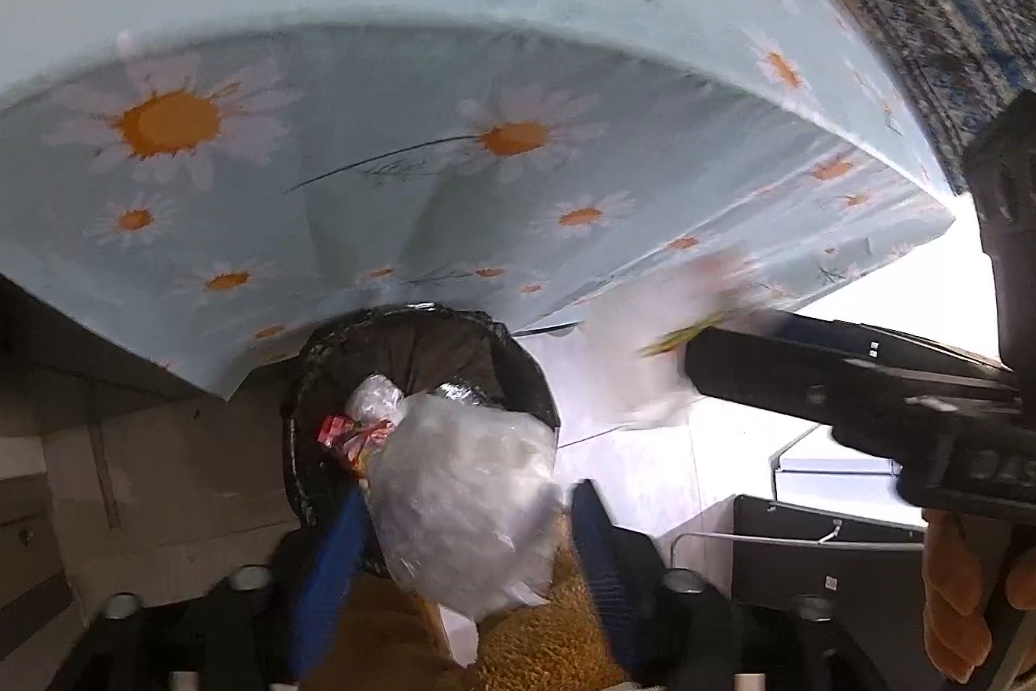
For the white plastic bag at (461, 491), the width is 1.7 inches.
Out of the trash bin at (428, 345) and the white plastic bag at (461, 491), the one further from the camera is the trash bin.
